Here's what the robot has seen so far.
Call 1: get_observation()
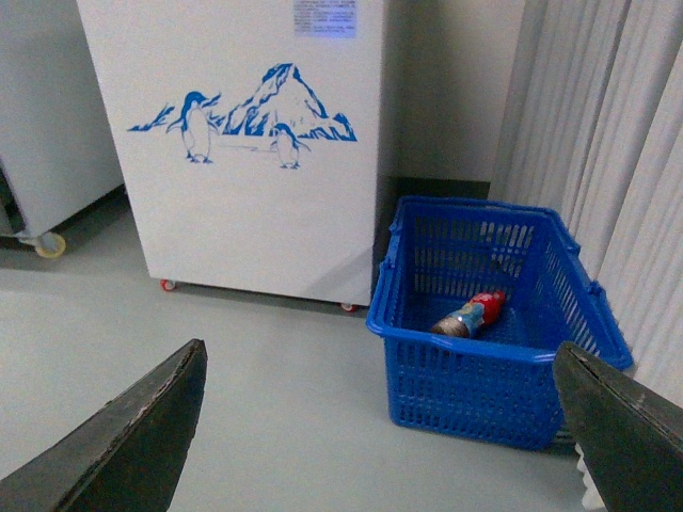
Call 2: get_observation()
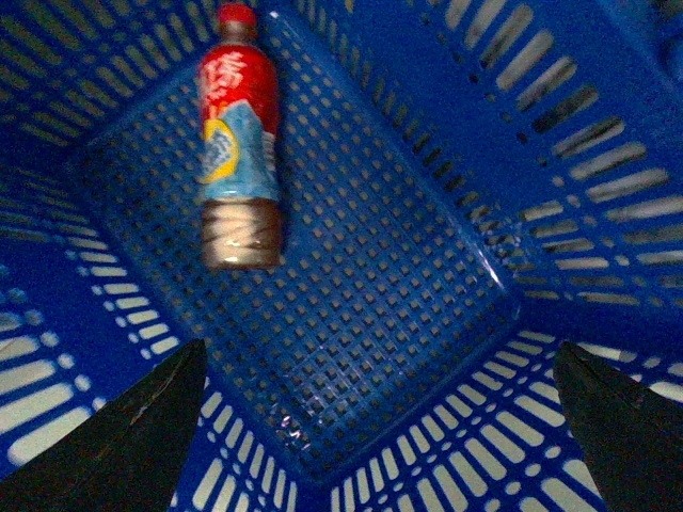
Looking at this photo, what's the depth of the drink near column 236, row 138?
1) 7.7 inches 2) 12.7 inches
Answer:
2
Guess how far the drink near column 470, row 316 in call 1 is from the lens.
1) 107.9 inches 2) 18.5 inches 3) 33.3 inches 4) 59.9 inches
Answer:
3
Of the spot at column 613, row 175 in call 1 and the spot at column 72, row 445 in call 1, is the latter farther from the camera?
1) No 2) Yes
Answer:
1
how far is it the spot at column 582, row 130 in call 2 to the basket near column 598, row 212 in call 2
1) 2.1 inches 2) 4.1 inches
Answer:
1
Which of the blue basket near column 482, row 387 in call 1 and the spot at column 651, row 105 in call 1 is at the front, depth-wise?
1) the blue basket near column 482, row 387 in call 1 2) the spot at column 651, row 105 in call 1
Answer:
2
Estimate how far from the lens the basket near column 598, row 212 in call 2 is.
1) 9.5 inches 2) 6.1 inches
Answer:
1
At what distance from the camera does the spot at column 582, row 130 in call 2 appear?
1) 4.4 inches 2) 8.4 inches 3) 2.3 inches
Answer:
2
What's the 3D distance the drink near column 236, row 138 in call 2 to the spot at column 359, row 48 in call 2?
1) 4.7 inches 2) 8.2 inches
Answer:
1
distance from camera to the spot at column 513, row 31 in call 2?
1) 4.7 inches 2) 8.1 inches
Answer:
2
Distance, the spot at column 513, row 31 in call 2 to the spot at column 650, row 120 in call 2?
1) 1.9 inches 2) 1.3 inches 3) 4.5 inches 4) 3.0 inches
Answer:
4
